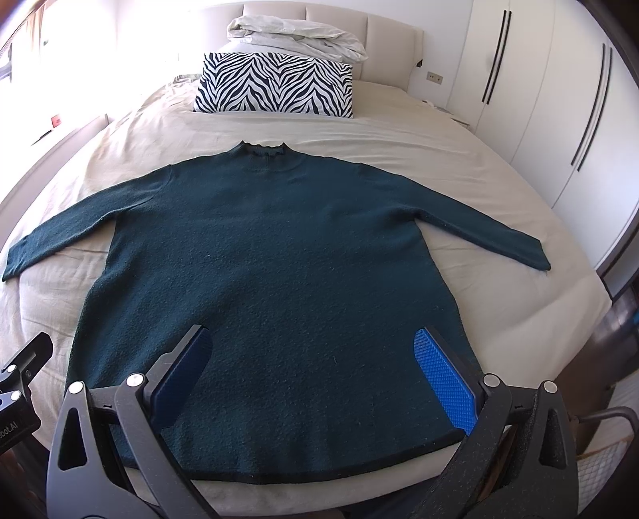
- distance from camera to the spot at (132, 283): 24.3 centimeters.
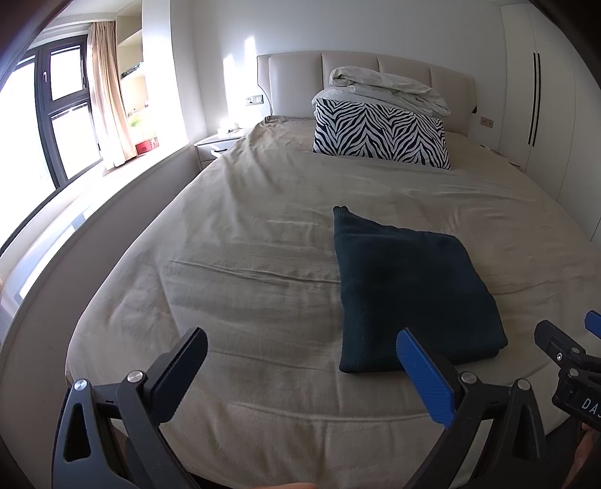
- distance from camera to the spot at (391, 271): 31.4 centimeters.
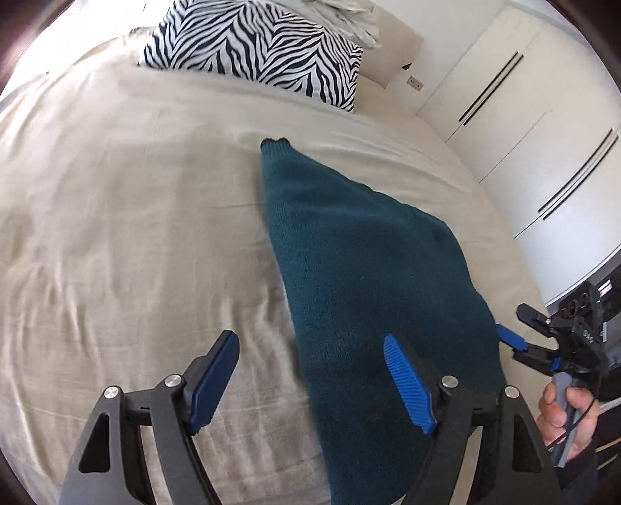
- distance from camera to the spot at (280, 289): 17.0 centimeters.
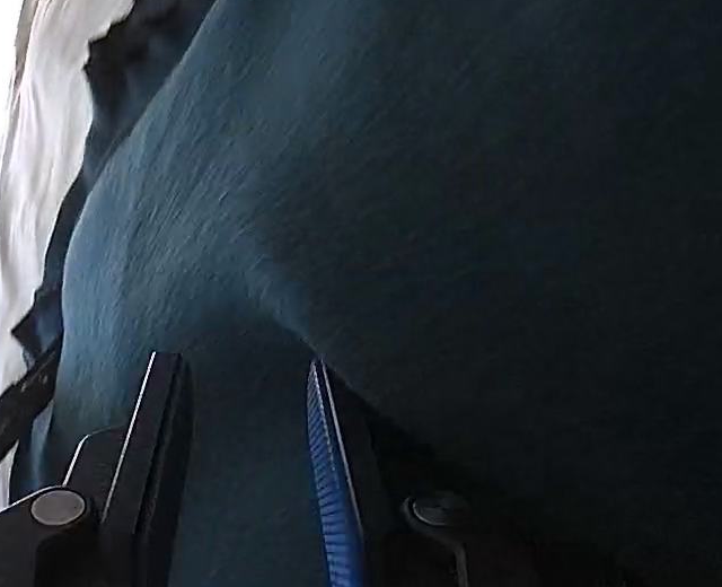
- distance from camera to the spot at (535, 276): 10.2 centimeters.
